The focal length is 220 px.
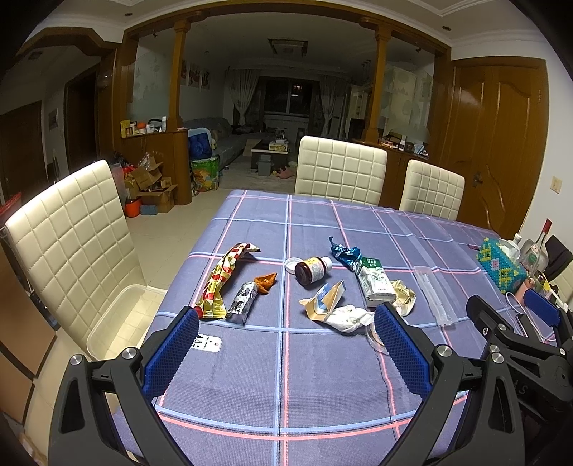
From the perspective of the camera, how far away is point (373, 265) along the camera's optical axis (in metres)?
0.422

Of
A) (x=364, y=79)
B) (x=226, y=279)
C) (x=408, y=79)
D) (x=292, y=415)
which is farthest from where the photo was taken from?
(x=364, y=79)

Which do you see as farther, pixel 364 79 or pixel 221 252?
pixel 364 79

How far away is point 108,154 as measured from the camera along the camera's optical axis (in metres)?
1.750

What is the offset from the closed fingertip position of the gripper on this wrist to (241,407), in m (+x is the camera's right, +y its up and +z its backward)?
(-0.056, -0.168, -0.083)

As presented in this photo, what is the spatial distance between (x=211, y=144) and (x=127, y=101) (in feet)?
4.555

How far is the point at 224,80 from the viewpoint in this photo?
456.4cm

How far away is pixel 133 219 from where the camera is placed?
6.514 ft

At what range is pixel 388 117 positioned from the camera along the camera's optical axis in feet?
6.725

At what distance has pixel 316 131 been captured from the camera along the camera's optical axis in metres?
5.509

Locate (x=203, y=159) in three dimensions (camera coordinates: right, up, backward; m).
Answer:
(-1.067, 1.083, -2.556)

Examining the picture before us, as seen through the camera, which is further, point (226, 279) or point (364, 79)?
point (364, 79)

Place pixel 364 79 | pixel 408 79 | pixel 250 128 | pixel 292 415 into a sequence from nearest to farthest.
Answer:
pixel 292 415 → pixel 408 79 → pixel 364 79 → pixel 250 128

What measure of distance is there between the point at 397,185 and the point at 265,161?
2.072m

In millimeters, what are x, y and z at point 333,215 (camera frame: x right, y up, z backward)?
(147, 88, -678)

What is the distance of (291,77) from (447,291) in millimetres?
6236

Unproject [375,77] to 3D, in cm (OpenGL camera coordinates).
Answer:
(87.2, 163.0, -157.5)

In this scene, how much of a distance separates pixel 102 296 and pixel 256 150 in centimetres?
326.5

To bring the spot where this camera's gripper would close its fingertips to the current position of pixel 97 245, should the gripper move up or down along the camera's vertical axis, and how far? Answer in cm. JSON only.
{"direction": "up", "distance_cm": 2.8}

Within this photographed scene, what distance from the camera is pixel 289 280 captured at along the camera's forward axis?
41.9 cm

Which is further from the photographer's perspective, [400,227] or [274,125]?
[274,125]

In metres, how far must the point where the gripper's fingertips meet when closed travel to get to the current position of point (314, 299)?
0.242

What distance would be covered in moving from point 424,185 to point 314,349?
0.930 m

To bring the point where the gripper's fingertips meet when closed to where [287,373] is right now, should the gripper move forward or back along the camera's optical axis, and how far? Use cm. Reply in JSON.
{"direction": "forward", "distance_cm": 13.3}

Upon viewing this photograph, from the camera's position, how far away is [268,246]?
19.92 inches

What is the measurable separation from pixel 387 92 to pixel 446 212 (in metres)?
1.887

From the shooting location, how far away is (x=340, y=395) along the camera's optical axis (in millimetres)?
237
